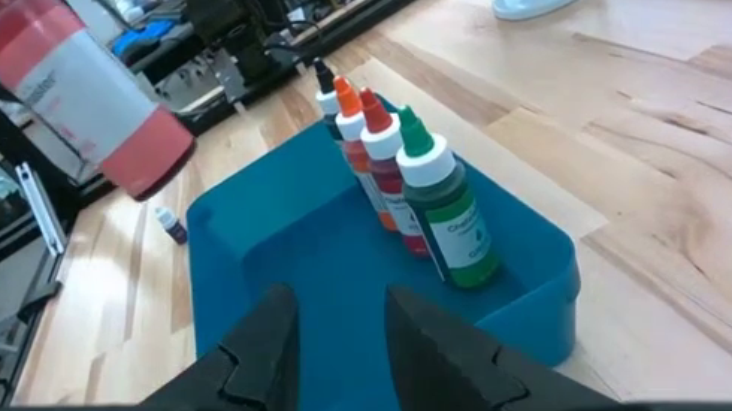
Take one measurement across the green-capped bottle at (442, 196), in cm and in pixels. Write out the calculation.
True span ≈ 3.1 cm
Endpoints: (410, 208), (468, 187)
Span in the image = √((468 − 410)² + (208 − 187)²) = 62 px
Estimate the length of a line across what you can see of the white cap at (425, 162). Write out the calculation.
True span ≈ 2.6 cm
Endpoints: (403, 175), (450, 150)
Span in the image = √((450 − 403)² + (175 − 150)²) = 53 px
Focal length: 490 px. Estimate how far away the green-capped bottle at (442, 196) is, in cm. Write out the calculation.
Distance = focal length × true span / span in the image = 490 × 3.1 / 62 = 24.5 cm
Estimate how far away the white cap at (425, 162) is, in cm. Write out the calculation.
Distance = focal length × true span / span in the image = 490 × 2.6 / 53 = 24.0 cm
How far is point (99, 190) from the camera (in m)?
0.768
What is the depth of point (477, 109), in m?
0.428
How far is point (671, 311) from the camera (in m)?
0.230
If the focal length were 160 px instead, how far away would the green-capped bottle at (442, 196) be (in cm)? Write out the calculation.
Distance = focal length × true span / span in the image = 160 × 3.1 / 62 = 8.0 cm
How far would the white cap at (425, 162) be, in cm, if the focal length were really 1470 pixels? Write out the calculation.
Distance = focal length × true span / span in the image = 1470 × 2.6 / 53 = 72.1 cm
